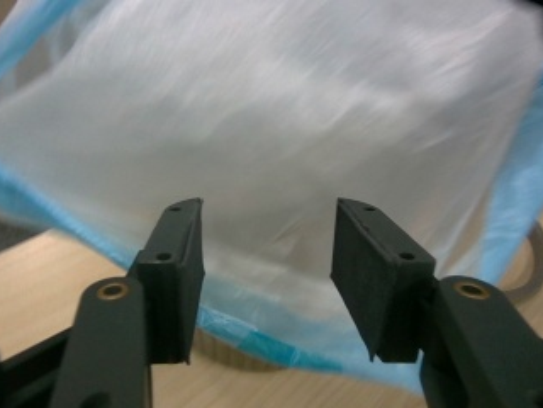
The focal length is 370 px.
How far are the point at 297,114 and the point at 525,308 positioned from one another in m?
0.334

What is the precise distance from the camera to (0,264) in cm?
33.9

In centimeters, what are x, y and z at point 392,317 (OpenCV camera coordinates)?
(2.5, 2.3, 7.9)

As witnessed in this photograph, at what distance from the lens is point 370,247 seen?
8.6 centimetres

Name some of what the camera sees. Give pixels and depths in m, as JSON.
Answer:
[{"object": "bag", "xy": [263, 109], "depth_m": 0.191}]

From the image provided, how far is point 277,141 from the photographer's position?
0.193 m

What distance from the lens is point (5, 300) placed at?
1.031 ft

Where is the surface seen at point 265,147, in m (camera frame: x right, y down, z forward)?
(-0.003, -0.030, 0.192)

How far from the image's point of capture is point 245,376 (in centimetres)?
29.8

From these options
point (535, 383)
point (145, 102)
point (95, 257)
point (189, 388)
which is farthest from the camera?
point (95, 257)

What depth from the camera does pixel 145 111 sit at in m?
0.182

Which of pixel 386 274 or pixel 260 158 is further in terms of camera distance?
pixel 260 158

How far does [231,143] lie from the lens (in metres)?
0.190

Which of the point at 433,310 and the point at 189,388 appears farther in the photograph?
the point at 189,388

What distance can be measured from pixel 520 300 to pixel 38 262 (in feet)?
1.578

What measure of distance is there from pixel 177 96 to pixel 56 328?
0.802 feet

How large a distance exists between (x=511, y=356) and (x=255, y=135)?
0.153 metres

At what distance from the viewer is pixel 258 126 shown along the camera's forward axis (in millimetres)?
191
